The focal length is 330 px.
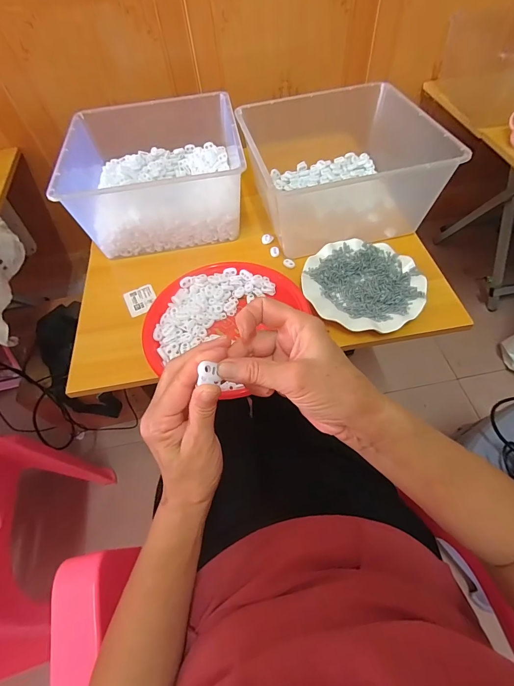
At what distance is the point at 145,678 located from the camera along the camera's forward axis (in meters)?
0.269

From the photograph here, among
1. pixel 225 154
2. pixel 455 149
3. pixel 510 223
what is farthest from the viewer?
pixel 510 223

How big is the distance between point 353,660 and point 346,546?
12.5cm

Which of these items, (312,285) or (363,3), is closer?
(312,285)

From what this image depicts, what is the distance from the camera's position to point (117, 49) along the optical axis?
2.423ft

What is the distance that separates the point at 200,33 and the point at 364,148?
445 mm

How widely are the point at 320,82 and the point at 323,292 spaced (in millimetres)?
675

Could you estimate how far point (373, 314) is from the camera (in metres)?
0.492

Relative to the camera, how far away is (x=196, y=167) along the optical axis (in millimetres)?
687

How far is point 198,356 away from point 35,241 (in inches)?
43.15

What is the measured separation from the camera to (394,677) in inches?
7.71

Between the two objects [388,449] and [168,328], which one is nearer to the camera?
[388,449]

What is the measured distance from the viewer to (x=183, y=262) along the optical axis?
0.658 metres

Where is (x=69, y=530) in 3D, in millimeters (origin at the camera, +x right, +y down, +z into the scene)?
(-472, 470, 841)

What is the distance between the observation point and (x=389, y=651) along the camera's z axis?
210mm

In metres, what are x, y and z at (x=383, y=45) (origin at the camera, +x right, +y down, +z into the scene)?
(0.303, -0.710, 0.801)

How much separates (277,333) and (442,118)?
97.7 centimetres

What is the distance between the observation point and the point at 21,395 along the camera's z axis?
29.56 inches

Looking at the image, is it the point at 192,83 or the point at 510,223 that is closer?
the point at 192,83

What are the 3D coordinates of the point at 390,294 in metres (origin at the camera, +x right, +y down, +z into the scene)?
(0.204, -0.074, 0.511)

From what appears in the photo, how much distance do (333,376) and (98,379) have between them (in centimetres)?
41.2

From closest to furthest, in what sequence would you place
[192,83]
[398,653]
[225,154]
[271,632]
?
[398,653] < [271,632] < [225,154] < [192,83]

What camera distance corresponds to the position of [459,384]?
3.104ft
